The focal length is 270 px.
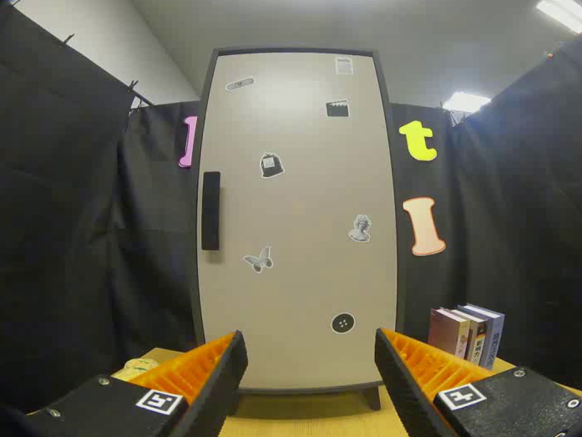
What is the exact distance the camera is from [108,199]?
1.172 m

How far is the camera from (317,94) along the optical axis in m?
0.475

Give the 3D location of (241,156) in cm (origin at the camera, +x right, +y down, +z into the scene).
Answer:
(-8.6, -12.2, 45.7)

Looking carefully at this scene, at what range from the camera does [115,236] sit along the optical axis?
115.1 cm

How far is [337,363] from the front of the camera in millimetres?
416

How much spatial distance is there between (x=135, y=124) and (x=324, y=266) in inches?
54.50

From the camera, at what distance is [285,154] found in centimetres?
45.9

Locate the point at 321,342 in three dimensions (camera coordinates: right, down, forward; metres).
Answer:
(0.048, 0.242, 0.422)

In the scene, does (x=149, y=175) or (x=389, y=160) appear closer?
(x=389, y=160)

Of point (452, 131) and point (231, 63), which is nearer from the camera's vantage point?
point (231, 63)

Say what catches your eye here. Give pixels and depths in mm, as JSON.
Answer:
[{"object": "cabinet", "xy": [297, 225], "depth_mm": 445}]

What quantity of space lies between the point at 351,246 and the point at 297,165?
180 millimetres

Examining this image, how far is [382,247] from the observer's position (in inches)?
17.40

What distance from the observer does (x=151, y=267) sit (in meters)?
1.140

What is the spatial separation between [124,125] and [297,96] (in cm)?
130.7

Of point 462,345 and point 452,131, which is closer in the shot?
point 462,345

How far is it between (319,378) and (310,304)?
0.170 m

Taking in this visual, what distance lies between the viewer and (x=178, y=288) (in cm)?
113.1
